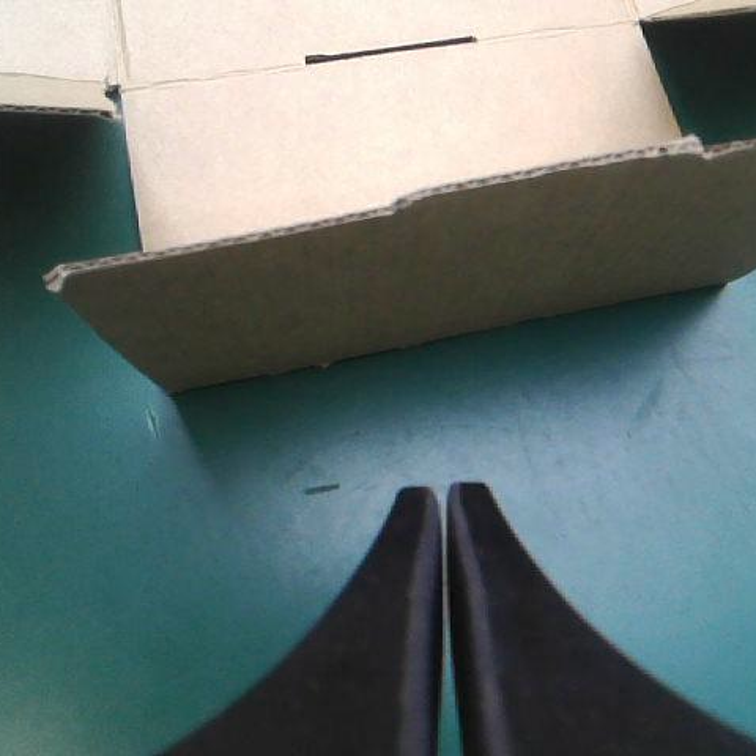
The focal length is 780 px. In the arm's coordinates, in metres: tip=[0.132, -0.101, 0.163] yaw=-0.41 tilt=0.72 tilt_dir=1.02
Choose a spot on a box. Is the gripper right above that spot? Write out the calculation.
Box: pixel (413, 237)
Going straight down, the gripper lands at: (399, 577)
Error right in the image: about -0.002 m
Error up in the image: about 0.063 m
Image right, in the arm's axes = (cos(yaw), sin(yaw)) = (cos(-0.41), sin(-0.41)) = (0.917, -0.399)
Image up, in the arm's axes = (-sin(yaw), cos(yaw)) = (0.399, 0.917)
Move = error right * image right + error up * image up = -0.002 * (0.917, -0.399) + 0.063 * (0.399, 0.917) = (0.023, 0.059) m
Goal = tip + move = (0.132, -0.101) + (0.023, 0.059) = (0.155, -0.042) m
Length of the move = sqrt(0.023^2 + 0.059^2) = 0.063 m
Lined up (within 0.02 m)? 0.063 >= 0.02, so no
